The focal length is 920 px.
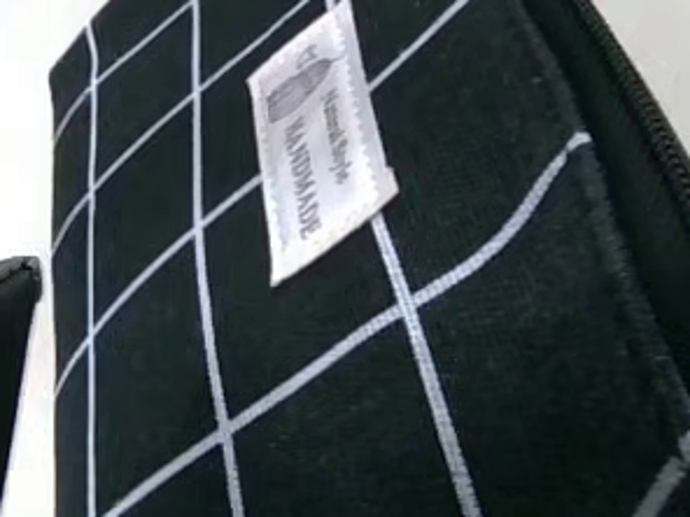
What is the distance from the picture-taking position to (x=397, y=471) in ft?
0.36

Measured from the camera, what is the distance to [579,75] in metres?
0.11

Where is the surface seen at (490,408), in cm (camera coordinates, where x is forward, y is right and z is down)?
(10.4, 1.6, 1.7)

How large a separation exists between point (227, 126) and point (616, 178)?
8.2cm

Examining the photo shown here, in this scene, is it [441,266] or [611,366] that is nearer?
[611,366]

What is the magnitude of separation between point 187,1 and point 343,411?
0.12 metres

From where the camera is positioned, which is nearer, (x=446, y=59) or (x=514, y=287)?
(x=514, y=287)

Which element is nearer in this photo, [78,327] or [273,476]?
[273,476]

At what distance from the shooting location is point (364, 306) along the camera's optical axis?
0.12 meters

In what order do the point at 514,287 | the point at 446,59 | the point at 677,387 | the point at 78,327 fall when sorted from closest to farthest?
the point at 677,387 < the point at 514,287 < the point at 446,59 < the point at 78,327

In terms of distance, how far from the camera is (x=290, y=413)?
4.87 inches

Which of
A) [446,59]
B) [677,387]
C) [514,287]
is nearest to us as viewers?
[677,387]

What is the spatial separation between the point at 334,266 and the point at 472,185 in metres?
0.02

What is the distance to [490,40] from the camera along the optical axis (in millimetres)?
125

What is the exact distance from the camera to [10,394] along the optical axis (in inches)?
3.62

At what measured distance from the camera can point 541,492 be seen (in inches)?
3.75

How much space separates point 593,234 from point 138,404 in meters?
0.08

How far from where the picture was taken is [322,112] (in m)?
0.14

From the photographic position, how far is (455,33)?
5.15 inches

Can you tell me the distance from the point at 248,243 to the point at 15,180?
13.2 centimetres

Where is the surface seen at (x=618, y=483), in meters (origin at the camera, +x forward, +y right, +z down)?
(0.088, 0.025, 0.021)

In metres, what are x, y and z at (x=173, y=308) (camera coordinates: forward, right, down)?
(0.153, -0.029, 0.008)

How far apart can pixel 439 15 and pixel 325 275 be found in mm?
42
